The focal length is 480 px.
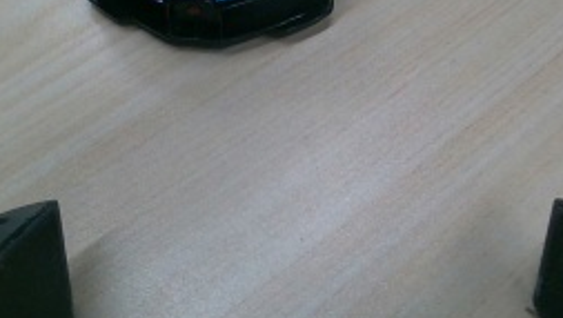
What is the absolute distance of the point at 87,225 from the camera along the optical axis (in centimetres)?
10.2

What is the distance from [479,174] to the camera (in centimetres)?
11.3

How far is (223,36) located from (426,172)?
60 millimetres

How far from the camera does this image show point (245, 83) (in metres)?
0.12

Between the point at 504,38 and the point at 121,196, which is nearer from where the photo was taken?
the point at 121,196

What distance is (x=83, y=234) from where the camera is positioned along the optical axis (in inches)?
3.96

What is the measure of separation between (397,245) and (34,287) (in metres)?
0.07

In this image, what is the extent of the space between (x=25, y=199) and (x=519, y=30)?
133mm

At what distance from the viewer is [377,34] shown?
133 millimetres

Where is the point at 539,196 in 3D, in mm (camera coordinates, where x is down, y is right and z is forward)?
(9, 58, 111)

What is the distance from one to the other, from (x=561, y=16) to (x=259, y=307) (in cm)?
11.6

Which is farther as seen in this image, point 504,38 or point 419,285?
point 504,38

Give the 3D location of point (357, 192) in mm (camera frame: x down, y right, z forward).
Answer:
(8, 17, 109)

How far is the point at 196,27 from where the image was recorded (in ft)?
0.40

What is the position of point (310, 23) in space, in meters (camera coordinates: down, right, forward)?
(-0.036, 0.007, 0.132)

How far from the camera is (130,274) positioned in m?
0.10

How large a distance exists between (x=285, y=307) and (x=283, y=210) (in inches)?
0.84

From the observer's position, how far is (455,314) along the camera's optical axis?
9.7cm

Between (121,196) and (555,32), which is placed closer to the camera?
(121,196)

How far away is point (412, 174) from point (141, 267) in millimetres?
64

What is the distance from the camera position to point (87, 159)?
110 mm
